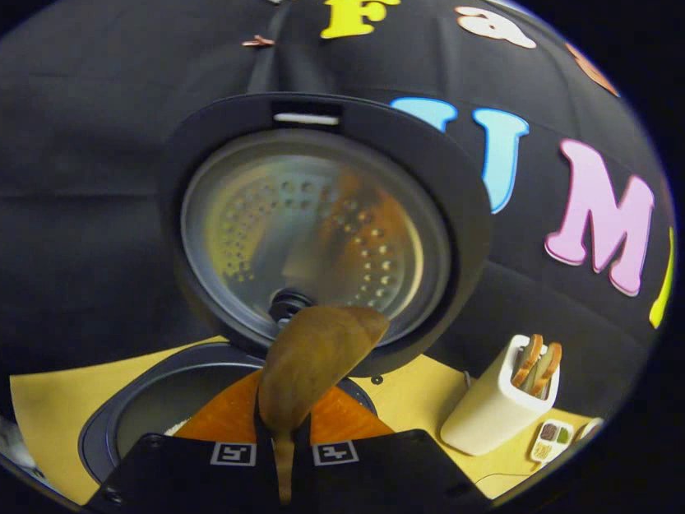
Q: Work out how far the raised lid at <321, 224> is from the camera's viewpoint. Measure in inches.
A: 6.5 inches
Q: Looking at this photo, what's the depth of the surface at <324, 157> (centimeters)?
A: 13.3 centimeters
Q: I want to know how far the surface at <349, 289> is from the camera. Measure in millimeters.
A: 193 millimeters
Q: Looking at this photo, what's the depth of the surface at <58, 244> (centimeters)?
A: 40.0 centimeters
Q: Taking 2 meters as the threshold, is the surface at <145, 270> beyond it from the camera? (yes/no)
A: No
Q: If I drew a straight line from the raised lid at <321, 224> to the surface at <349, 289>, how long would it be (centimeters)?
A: 6.0 centimeters
